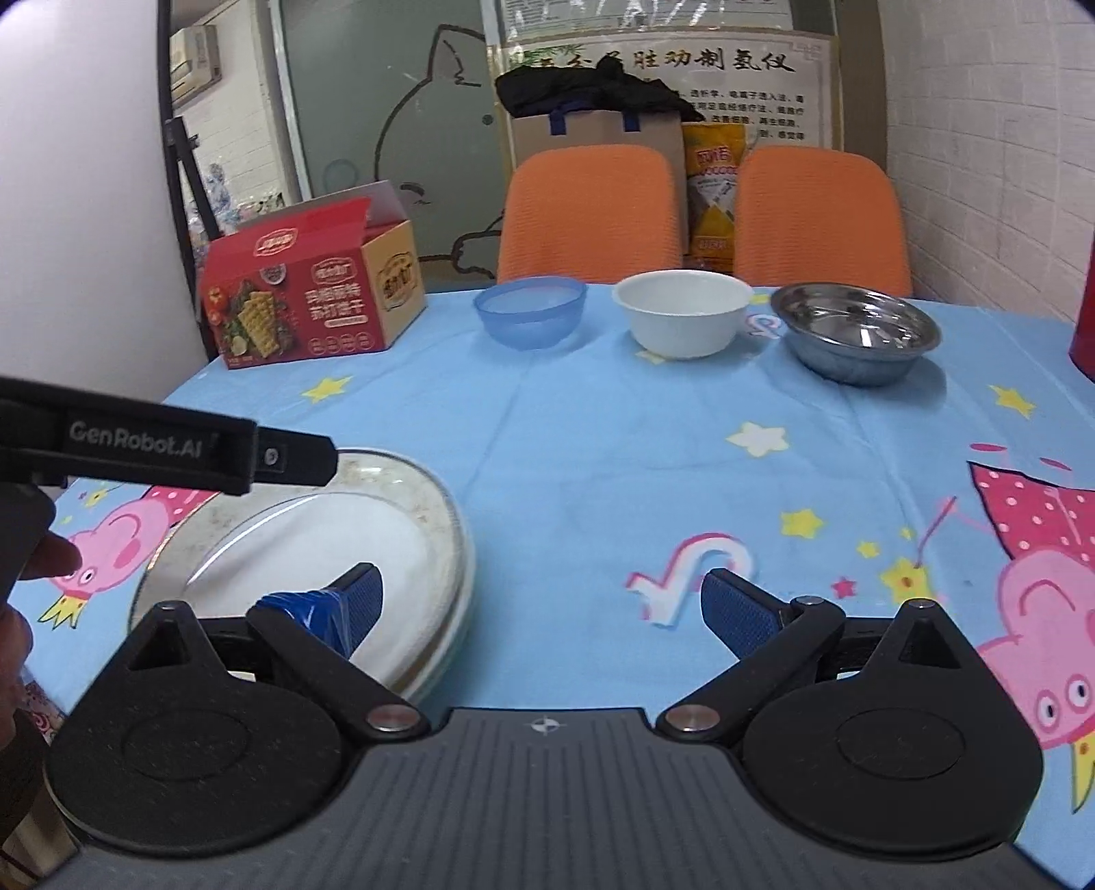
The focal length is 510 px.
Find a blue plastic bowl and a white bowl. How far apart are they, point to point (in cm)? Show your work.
Blue plastic bowl: pixel (530, 313), depth ≈ 39.3 cm
White bowl: pixel (693, 320), depth ≈ 34.6 cm
Offset across the image ≈ 11.8 cm
Depth offset = 39.3 - 34.6 = 4.7 cm
Total distance = sqrt(offset across the image^2 + depth offset^2) = sqrt(11.8^2 + 4.7^2) = 12.7 cm
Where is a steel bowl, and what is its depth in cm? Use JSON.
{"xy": [868, 332], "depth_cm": 35.6}
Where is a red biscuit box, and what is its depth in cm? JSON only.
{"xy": [325, 276], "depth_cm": 43.9}
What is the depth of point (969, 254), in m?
0.688
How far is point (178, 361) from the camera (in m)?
0.670
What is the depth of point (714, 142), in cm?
108.8
